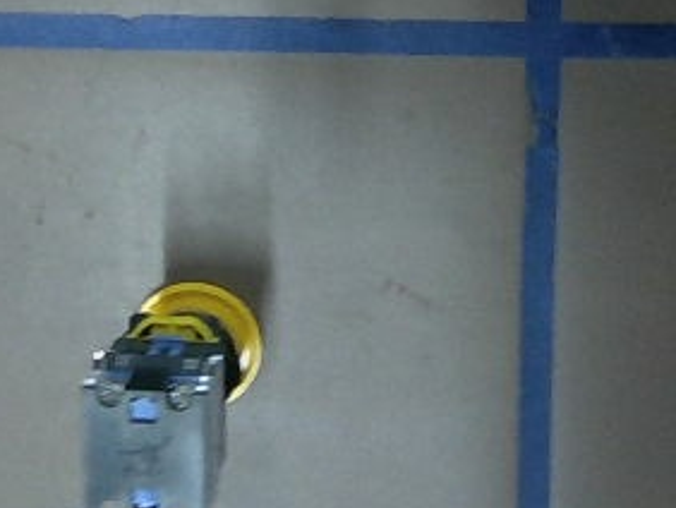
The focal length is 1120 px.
Along the viewing direction, how far away is the button near x=173, y=382? Round it.

roughly 29 centimetres

Length of the straight line joining the point at x=68, y=490 and the button near x=173, y=382? Round it.

roughly 7 centimetres

What's the depth of the point at x=22, y=178 in this frame? Round it.

roughly 31 centimetres

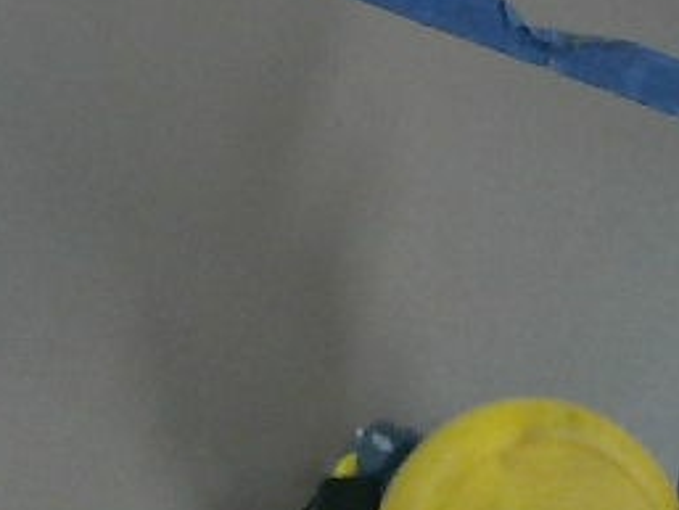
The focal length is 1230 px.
Along the viewing direction, how far away is the point at x=582, y=397? Round it.

roughly 21 centimetres

Length of the straight line joining the point at x=474, y=241 and the point at x=598, y=247? Round it.

roughly 2 centimetres

What's the depth of the point at x=400, y=389 in this frame? Round it.

roughly 21 centimetres

